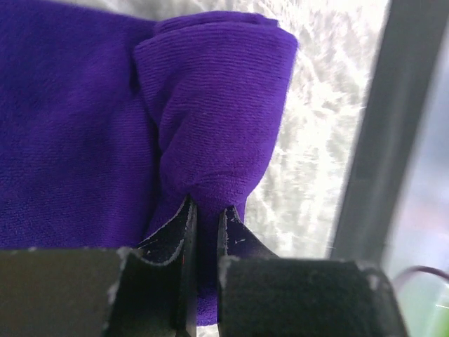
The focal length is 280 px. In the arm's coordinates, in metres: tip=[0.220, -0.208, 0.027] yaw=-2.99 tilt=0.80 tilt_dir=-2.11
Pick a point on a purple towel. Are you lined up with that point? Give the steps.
Purple towel: at (210, 105)
Where the gripper would land if lowered vertically: (195, 191)
Gap right in the image ≈ -0.010 m (as if seen from straight overhead; perspective puts the point's pixel right of the landing spot)
Gap up in the image ≈ 0.052 m
Image right, in the arm's axes = (cos(yaw), sin(yaw)) = (cos(-2.99), sin(-2.99)) = (-0.989, -0.151)
Image up, in the arm's axes = (-sin(yaw), cos(yaw)) = (0.151, -0.989)
Move = gap right × image right + gap up × image up = -0.010 × (-0.989, -0.151) + 0.052 × (0.151, -0.989) = (0.018, -0.050) m
Goal = tip + move = (0.220, -0.208) + (0.018, -0.050) = (0.238, -0.258) m
Length of the move = √(0.018² + (-0.050)²) = 0.053 m
Lined up (within 0.02 m)? 0.053 ≥ 0.02, so no
